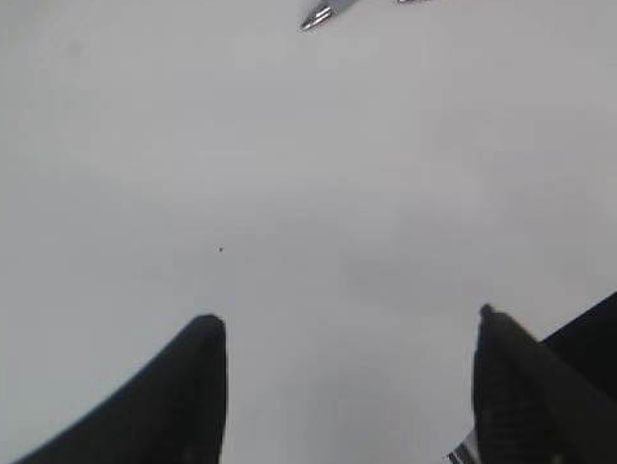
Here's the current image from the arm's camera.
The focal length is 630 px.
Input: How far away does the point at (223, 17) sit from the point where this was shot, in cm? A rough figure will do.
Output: roughly 31 centimetres
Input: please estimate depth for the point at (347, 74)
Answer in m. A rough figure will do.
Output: roughly 0.32 metres
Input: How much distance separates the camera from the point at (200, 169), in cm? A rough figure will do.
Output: roughly 33 centimetres
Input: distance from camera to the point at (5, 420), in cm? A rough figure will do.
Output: roughly 36 centimetres
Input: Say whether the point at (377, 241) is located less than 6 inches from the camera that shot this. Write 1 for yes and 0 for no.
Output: 0
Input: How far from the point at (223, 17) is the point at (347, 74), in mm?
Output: roughly 68 millimetres
